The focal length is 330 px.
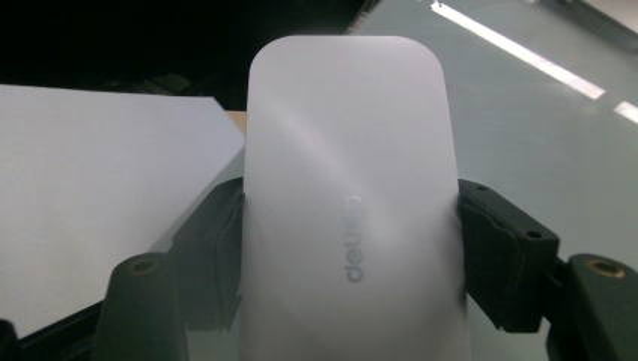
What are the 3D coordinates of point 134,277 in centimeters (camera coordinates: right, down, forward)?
(-3.4, 1.8, 6.1)

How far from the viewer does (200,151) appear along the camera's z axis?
0.414 m

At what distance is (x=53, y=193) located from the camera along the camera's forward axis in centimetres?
26.9

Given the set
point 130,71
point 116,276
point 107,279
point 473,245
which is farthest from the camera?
point 130,71

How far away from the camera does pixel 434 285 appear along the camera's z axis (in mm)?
83

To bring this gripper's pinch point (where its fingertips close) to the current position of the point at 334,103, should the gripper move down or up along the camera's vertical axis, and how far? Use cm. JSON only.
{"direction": "up", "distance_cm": 2.8}

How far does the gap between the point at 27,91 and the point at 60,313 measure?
253 mm

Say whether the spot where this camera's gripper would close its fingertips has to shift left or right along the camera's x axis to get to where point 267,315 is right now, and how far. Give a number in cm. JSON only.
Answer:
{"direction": "left", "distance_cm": 2.2}

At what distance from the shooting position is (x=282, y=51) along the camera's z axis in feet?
0.324

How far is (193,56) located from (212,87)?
195 millimetres

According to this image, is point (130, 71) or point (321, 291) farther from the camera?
point (130, 71)

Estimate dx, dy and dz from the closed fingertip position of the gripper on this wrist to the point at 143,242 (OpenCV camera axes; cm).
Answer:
(-16.0, 4.8, 17.0)

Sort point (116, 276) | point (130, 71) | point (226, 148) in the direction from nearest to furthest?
1. point (116, 276)
2. point (226, 148)
3. point (130, 71)

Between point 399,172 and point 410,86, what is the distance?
1.04 inches

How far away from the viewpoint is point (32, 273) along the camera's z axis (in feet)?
0.723

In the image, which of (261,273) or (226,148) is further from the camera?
(226,148)

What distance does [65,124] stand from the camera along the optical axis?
1.078 feet

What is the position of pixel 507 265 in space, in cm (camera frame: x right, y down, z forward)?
(4.0, 1.8, 6.9)

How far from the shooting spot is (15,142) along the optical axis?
28.4cm

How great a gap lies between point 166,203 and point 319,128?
0.283m

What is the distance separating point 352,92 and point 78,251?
10.16 inches

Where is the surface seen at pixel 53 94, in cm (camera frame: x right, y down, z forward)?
(-28.5, -9.3, 34.9)

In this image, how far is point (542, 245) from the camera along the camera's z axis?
65mm

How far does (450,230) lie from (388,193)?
0.062ft

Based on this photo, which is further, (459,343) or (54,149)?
(54,149)

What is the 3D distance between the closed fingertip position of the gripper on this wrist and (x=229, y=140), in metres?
0.384

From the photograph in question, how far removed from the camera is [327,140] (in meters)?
0.091
